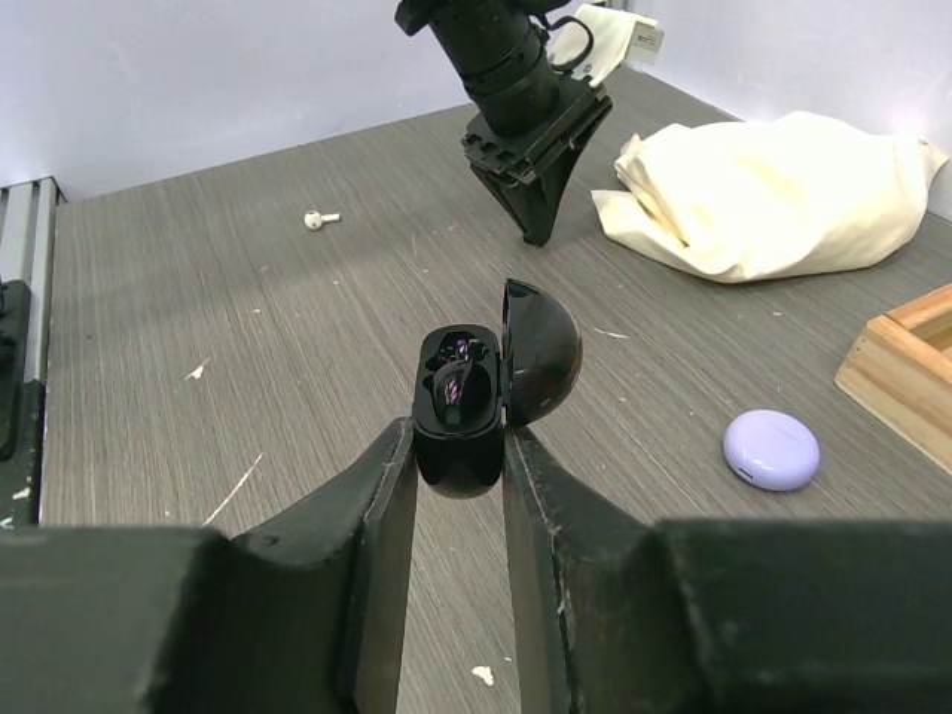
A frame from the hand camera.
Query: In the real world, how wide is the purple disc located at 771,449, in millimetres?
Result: Close to 49 mm.
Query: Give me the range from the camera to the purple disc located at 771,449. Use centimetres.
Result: 31.4 cm from the camera.
